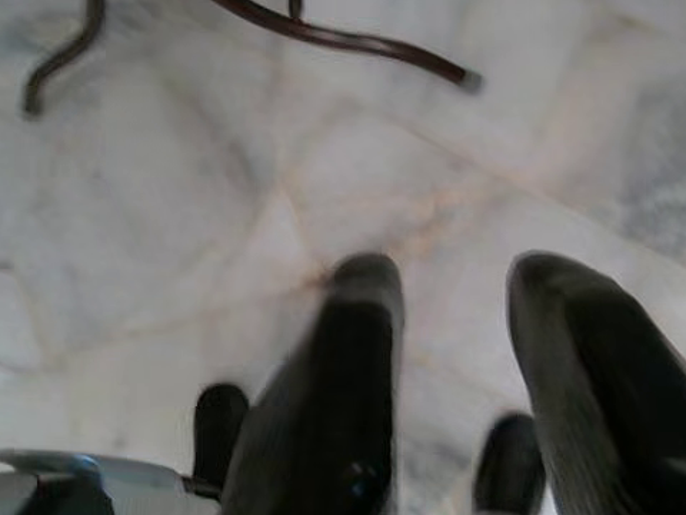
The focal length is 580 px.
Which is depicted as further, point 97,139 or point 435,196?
point 97,139

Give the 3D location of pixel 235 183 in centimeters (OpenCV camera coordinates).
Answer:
(-13.9, -9.5, 76.2)

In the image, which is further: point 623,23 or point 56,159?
point 56,159

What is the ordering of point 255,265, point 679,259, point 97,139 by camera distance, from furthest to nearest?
point 97,139 > point 255,265 > point 679,259

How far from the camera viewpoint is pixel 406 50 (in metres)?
0.65

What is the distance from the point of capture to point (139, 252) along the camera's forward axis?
776mm

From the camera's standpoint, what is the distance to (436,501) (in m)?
0.63

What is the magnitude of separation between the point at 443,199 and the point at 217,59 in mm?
389

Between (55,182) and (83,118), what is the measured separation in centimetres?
10.3

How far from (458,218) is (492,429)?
243 mm

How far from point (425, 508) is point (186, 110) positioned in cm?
59.8

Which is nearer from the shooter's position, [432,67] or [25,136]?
[432,67]

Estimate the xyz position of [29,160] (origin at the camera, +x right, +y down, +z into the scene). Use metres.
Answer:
(-0.458, -0.141, 0.871)

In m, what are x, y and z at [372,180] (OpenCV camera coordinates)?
(0.037, -0.094, 0.715)

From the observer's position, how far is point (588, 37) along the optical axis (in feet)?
2.30

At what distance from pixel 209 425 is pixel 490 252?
37.9 centimetres

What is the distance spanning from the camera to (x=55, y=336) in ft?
2.56

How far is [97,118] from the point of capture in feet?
2.82

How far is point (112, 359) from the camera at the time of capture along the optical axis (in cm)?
75.2

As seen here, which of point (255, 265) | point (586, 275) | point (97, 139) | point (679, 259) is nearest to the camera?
point (586, 275)

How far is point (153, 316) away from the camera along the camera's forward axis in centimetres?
74.9

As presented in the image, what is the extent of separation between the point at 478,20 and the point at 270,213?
36.8cm

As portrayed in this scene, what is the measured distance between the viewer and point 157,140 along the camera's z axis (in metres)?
0.82
